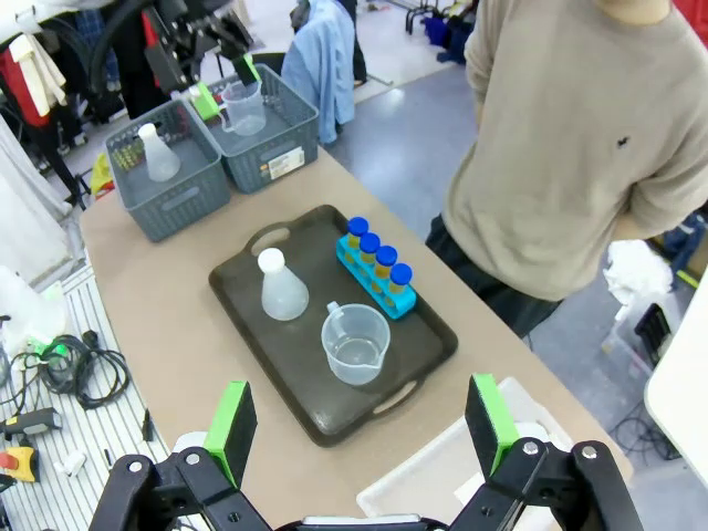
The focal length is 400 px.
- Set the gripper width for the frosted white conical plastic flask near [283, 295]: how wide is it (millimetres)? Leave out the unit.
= 66
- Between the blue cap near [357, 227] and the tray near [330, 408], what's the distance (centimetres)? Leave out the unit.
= 29.5
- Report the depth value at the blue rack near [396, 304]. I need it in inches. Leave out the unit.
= 25.4
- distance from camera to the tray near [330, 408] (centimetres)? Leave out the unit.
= 61.1
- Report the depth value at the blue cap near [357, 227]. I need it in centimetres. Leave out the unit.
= 65.1
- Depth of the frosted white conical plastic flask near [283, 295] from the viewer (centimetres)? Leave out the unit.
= 64.3
